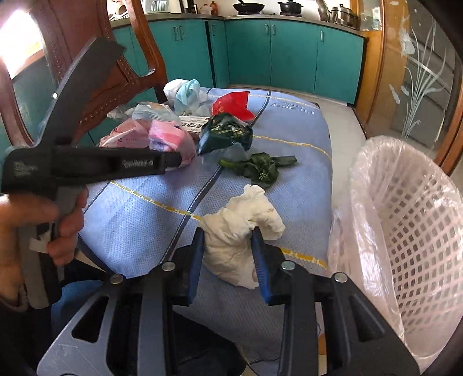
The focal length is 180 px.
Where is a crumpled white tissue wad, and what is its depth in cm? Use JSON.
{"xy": [240, 231], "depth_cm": 11.3}
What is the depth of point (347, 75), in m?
1.088
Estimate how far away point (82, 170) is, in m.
0.067
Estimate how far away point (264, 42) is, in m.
1.172
